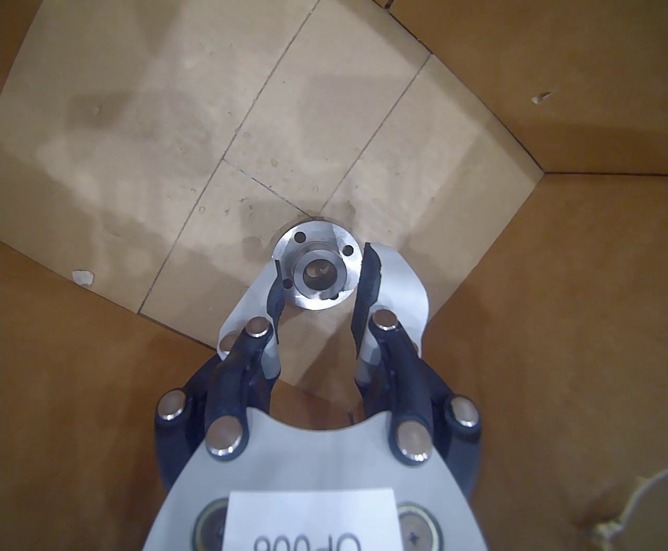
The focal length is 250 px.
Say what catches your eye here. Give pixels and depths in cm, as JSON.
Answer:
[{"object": "round metal flange", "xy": [318, 271], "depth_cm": 15.3}, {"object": "box floor", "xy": [208, 130], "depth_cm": 12.6}]

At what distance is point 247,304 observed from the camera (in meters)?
0.101

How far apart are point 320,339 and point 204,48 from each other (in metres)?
0.173

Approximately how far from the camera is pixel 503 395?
0.111m

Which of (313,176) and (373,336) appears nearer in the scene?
(373,336)

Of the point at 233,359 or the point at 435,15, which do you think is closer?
the point at 233,359

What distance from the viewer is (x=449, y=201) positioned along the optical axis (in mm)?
149

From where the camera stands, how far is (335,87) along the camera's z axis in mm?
124

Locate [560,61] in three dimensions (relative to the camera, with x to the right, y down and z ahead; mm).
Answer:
(94, -82, 85)

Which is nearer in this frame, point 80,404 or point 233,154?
point 80,404

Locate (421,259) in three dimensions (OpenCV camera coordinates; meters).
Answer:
(0.063, -0.006, 0.159)

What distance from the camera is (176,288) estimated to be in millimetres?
150

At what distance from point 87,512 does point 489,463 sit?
150 mm

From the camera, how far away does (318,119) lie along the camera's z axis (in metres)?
0.128

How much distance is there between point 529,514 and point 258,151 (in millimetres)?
194

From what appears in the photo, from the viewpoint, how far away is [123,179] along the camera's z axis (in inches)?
5.09

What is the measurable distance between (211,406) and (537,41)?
0.559 ft

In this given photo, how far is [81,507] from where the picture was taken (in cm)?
7.0
